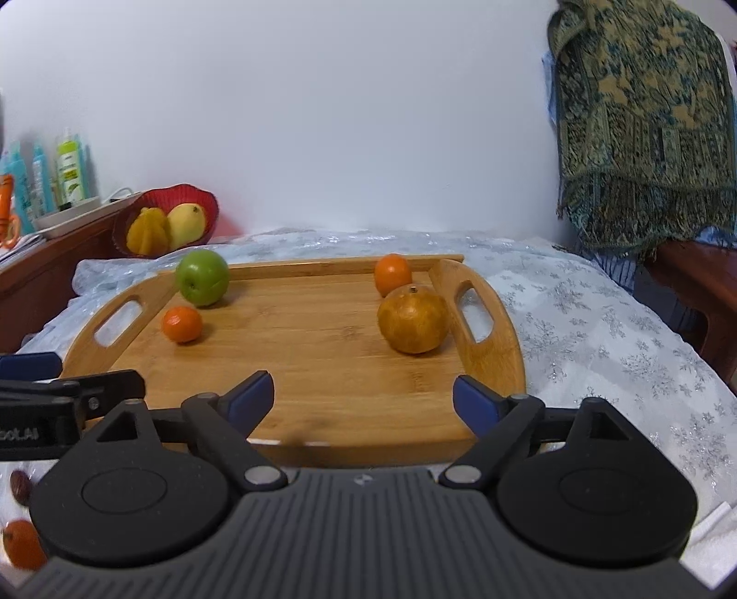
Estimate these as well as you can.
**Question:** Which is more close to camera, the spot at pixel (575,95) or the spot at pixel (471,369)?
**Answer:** the spot at pixel (471,369)

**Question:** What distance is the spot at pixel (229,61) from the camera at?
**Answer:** 55cm

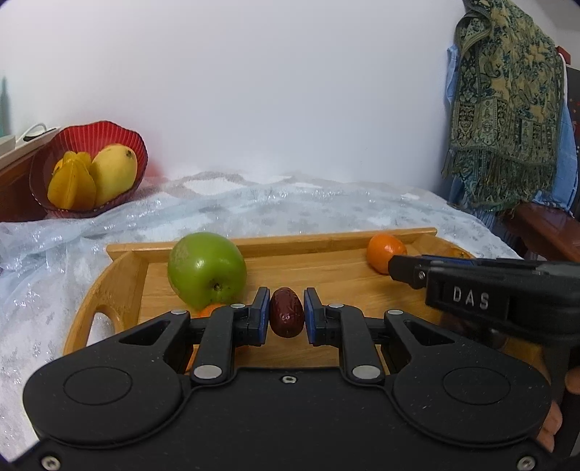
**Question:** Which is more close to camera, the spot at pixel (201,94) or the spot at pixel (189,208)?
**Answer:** the spot at pixel (189,208)

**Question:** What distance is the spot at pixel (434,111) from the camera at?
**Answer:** 57cm

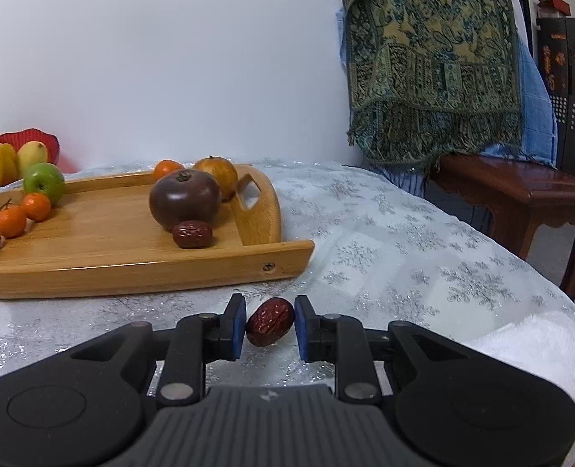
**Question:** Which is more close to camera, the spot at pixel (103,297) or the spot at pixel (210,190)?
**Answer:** the spot at pixel (103,297)

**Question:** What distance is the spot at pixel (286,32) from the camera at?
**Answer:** 64cm

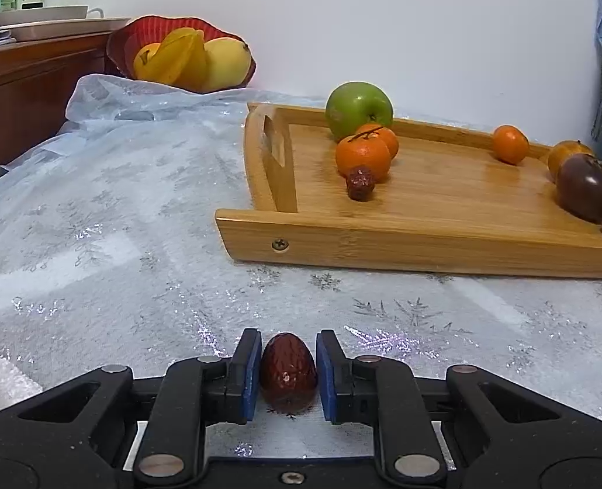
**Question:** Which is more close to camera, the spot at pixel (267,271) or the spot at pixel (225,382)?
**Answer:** the spot at pixel (225,382)

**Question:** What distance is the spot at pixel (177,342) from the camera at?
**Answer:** 17cm

